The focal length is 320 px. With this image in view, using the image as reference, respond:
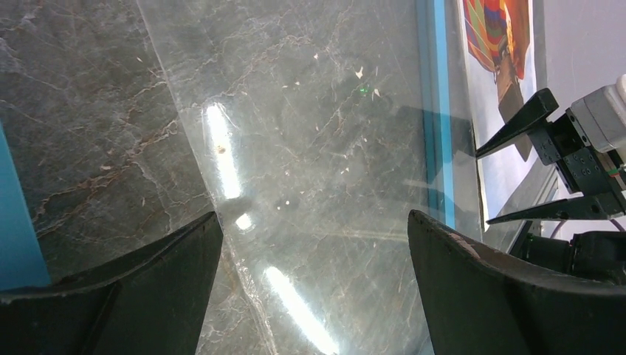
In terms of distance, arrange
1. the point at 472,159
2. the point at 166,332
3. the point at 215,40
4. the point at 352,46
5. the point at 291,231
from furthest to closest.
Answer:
the point at 472,159 → the point at 352,46 → the point at 291,231 → the point at 215,40 → the point at 166,332

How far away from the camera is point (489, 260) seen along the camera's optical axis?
8.5cm

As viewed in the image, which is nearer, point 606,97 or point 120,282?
point 120,282

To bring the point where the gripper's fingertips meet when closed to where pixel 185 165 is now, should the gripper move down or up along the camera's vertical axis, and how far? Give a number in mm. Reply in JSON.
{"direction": "up", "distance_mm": 25}

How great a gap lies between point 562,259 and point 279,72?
563 millimetres

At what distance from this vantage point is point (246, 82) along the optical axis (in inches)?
7.15

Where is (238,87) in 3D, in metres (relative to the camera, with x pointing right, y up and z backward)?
(-0.045, 0.051, -0.178)

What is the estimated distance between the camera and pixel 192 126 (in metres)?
0.162

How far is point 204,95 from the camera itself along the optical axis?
0.165 meters

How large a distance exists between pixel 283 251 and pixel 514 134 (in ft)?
0.861

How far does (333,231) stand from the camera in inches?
9.35

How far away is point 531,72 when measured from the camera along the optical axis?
0.555 meters

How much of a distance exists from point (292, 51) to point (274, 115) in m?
0.044

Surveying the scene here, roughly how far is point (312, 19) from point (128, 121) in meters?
0.135

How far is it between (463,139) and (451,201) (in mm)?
92

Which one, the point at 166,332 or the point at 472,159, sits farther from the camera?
the point at 472,159

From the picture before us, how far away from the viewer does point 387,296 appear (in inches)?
11.47

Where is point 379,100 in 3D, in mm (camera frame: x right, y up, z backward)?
(52, 65, -267)

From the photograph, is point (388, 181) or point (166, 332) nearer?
point (166, 332)

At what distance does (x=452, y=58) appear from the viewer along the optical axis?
35.4 cm

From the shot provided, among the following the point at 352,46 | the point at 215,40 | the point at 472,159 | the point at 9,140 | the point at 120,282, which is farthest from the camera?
the point at 472,159

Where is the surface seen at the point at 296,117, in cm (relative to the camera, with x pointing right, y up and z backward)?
(-1.4, 3.9, -20.8)

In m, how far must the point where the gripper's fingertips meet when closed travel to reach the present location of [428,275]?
0.055

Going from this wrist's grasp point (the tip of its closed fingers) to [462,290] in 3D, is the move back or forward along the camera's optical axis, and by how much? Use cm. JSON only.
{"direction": "back", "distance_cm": 5.7}

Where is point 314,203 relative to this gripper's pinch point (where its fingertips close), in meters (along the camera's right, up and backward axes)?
(-0.001, 0.002, -0.073)

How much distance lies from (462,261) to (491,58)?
42.8 cm

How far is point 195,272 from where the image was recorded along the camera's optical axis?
0.115 m
